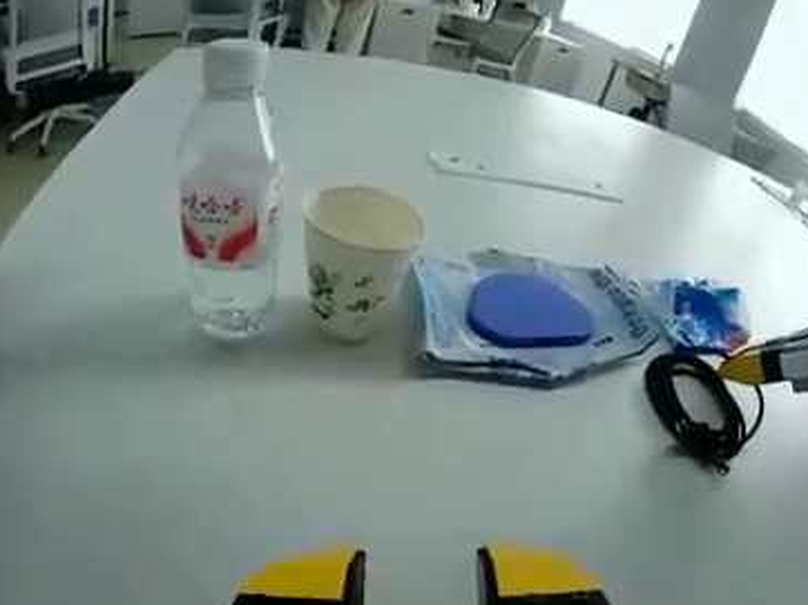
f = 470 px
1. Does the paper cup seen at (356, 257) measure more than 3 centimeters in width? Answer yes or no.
Yes
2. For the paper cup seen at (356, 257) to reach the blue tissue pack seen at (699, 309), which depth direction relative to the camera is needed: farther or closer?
Farther
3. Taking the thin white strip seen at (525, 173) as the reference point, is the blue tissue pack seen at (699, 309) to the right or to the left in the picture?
Right
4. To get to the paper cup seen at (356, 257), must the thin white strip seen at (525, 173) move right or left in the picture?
Left
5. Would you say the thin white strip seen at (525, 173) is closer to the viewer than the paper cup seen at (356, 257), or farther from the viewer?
Farther
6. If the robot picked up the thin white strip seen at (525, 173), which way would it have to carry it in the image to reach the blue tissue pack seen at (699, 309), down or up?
Down
